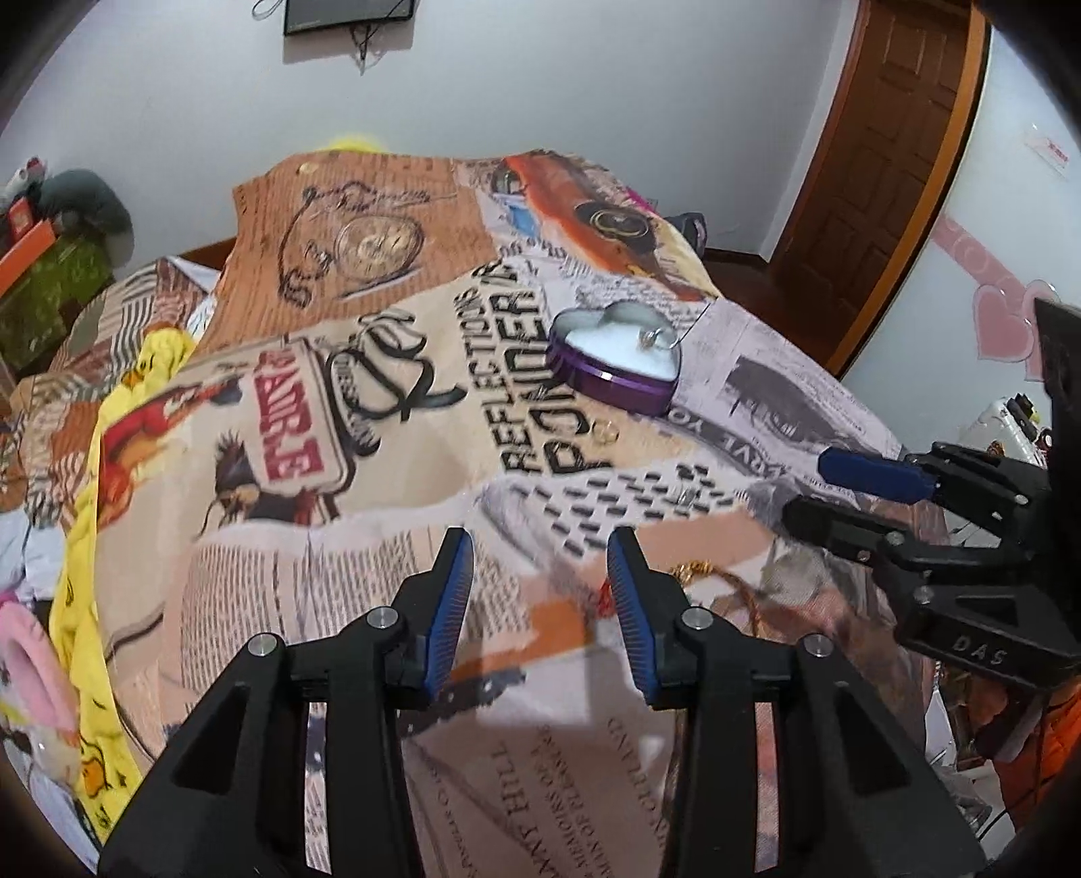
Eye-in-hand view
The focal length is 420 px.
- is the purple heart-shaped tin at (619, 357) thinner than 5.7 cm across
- no
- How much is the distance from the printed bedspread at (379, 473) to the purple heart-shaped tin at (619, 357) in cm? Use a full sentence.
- Measured in 3D, the distance from the printed bedspread at (379, 473) to the purple heart-shaped tin at (619, 357) is 17.7 cm.
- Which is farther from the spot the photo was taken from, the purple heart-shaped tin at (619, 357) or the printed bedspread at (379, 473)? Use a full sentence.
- Of the purple heart-shaped tin at (619, 357) and the printed bedspread at (379, 473), the one farther from the camera is the purple heart-shaped tin.
